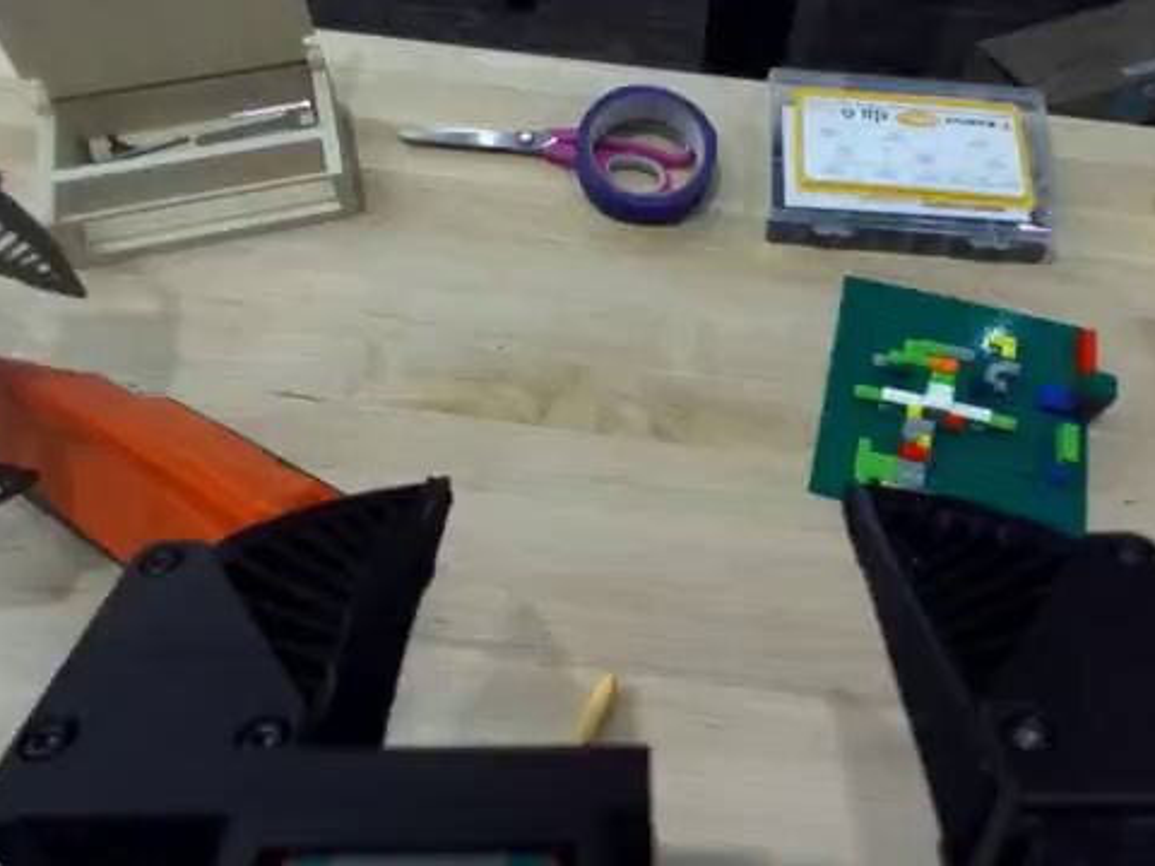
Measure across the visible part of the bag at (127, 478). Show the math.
Real span: about 8.5 cm
Edges: (94, 546), (167, 400)
Apparent span = sqrt((167 - 94)^2 + (546 - 400)^2) = 163 px
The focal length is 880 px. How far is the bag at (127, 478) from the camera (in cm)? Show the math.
Distance = focal length * real span / apparent span = 880 * 8.5 / 163 = 45.9 cm
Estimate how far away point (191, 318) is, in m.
0.556
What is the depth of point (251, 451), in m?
0.453
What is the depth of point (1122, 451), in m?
0.534
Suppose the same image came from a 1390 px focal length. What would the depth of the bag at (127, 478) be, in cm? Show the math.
Distance = focal length * real span / apparent span = 1390 * 8.5 / 163 = 72.5 cm
